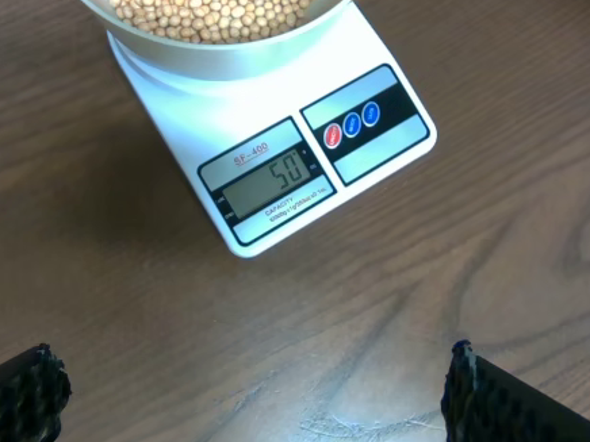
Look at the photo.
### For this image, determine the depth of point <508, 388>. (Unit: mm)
86

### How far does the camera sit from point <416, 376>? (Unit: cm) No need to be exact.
27

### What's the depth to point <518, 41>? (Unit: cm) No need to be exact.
33

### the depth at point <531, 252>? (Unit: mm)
300

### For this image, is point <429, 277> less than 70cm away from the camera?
Yes.

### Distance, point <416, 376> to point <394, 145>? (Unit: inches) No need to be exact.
6

